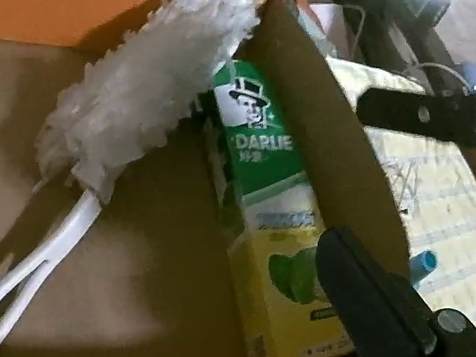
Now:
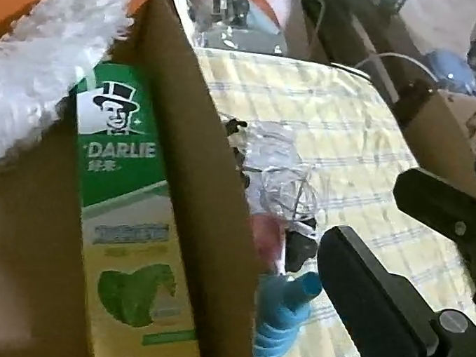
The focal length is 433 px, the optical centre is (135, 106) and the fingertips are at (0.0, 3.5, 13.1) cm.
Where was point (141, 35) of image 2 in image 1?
[259, 35]
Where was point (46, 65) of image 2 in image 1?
[190, 58]
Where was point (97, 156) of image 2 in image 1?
[245, 148]
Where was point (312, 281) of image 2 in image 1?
[429, 257]
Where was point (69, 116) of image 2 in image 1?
[207, 109]
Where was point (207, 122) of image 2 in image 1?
[341, 117]
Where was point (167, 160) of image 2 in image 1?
[302, 152]
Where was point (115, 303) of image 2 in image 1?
[284, 283]
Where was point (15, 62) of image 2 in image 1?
[158, 53]
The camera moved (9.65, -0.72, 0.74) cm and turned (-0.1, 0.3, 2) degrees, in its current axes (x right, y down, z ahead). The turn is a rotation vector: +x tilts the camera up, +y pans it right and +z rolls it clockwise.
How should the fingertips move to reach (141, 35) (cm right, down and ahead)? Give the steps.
Same point in image 1: (259, 35)
Lens distortion: small
Without the rotation = (259, 35) rotated by (0.1, -0.3, -2) degrees = (254, 30)
Disparity in x = 254 - 141 = 113 px
Pixels from centre = 254 - 135 = 119 px
Depth = (focal length * move right - pixels from centre * move ahead) / disparity = (433 * 9.65 - 119 * 0.74) / 113 = (4178.45 - 88.06) / 113 = 4090.39 / 113 = 36.2 cm
Right of the camera = (x - centre x) * depth / focal length = (141 - 135) * 36.2 / 433 = 0.5 cm
Down from the camera = (y - centre y) * depth / focal length = (35 - 106) * 36.2 / 433 = -5.9 cm
Offset = (right, down, depth) - fingertips = (0.5, -5.9, 36.2) - (0.0, 3.5, 13.1) = (0.5, -9.4, 23.1) cm
Between the fingers? no
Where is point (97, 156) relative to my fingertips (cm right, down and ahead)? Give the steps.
Same point in image 1: (245, 148)
Lens distortion: small
Without the rotation = (245, 148) rotated by (0.1, -0.3, -2) degrees = (244, 143)
Disparity in x = 244 - 97 = 147 px
Pixels from centre = 244 - 135 = 109 px
Depth = (focal length * move right - pixels from centre * move ahead) / disparity = (433 * 9.65 - 109 * 0.74) / 147 = (4178.45 - 80.66) / 147 = 4097.79 / 147 = 27.9 cm
Right of the camera = (x - centre x) * depth / focal length = (97 - 135) * 27.9 / 433 = -2.4 cm
Down from the camera = (y - centre y) * depth / focal length = (156 - 106) * 27.9 / 433 = 3.2 cm
Offset = (right, down, depth) - fingertips = (-2.4, 3.2, 27.9) - (0.0, 3.5, 13.1) = (-2.4, -0.3, 14.8) cm
Between the fingers? no
